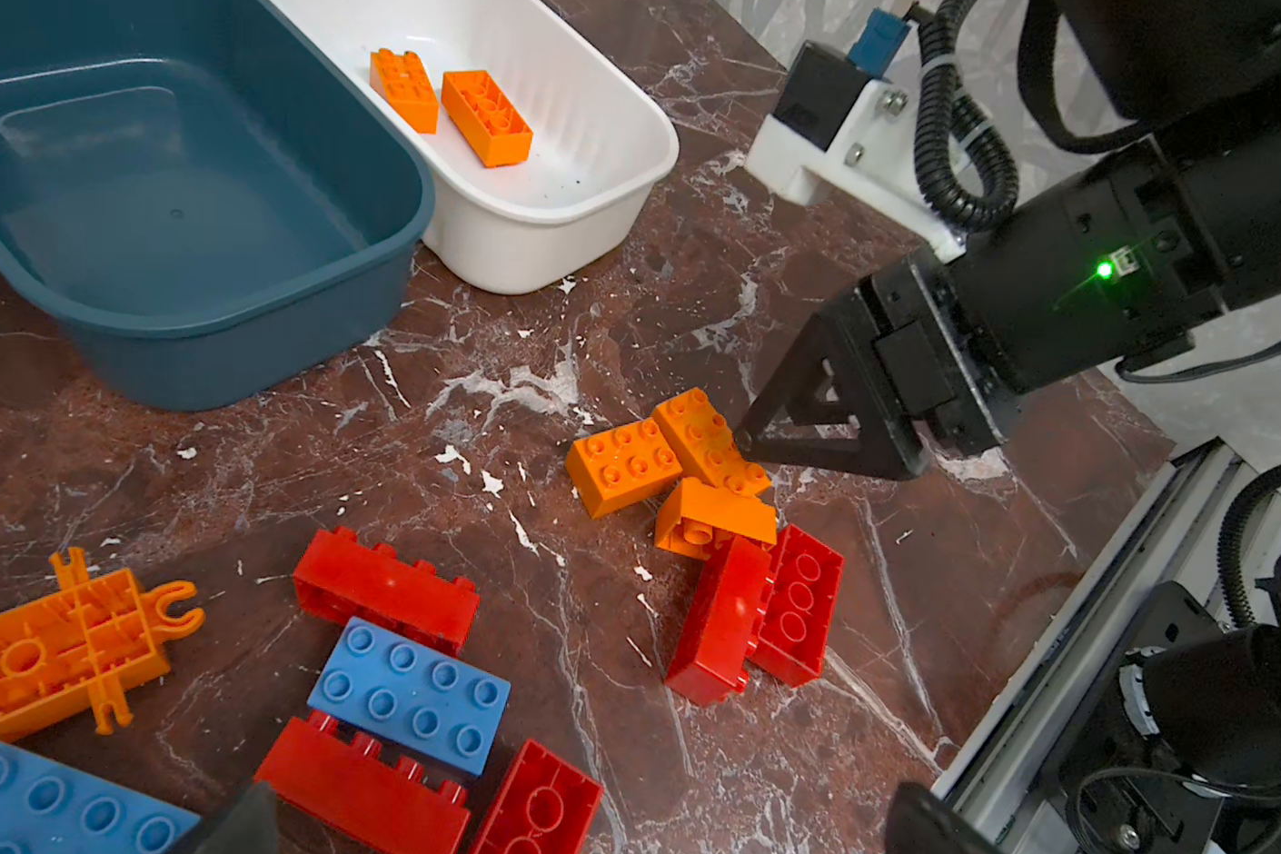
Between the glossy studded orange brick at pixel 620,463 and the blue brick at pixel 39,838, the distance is 23 centimeters.
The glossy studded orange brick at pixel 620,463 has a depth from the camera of 29 centimeters.
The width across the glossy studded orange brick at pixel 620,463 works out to 3 centimeters.
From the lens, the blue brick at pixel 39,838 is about 17 centimeters away.
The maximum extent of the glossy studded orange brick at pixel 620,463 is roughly 5 centimeters.
